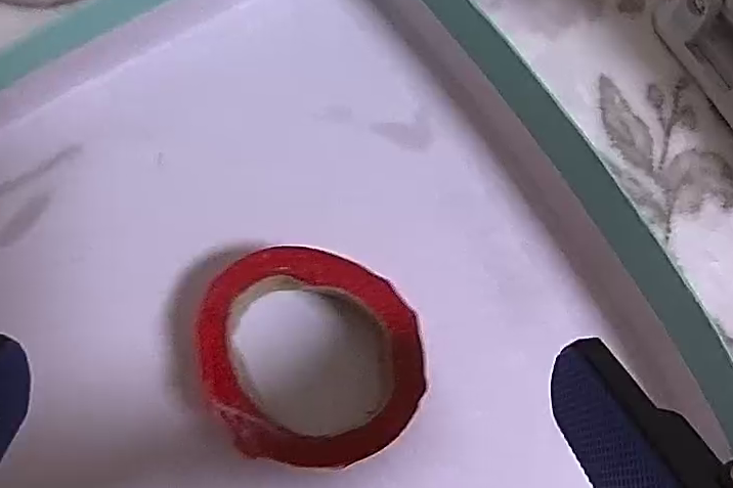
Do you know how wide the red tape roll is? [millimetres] ~53 millimetres
